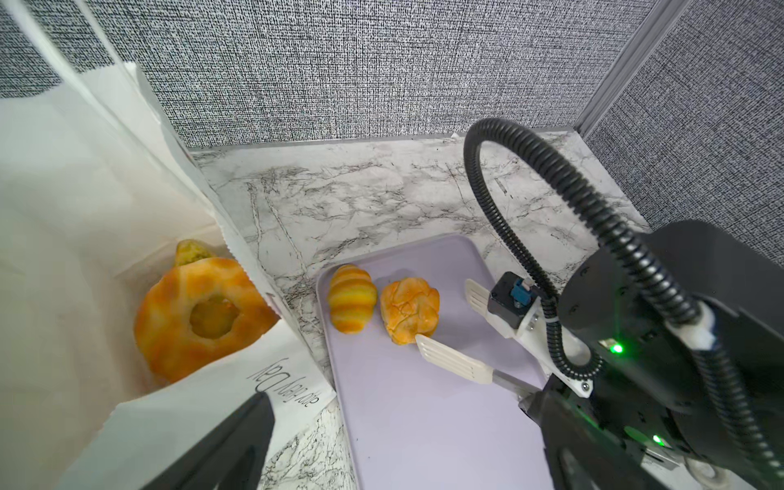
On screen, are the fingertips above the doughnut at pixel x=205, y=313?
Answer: No
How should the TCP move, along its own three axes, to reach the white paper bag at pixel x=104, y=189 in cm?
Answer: Left: 23.1 cm, up: 3.2 cm, forward: 15.2 cm
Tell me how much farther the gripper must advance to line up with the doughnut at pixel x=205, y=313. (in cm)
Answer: 13.8 cm
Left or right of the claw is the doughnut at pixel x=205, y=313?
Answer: Left
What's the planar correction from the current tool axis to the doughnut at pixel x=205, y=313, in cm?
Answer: Left: 17.8 cm, down: 7.1 cm
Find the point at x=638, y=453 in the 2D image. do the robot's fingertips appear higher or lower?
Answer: Higher
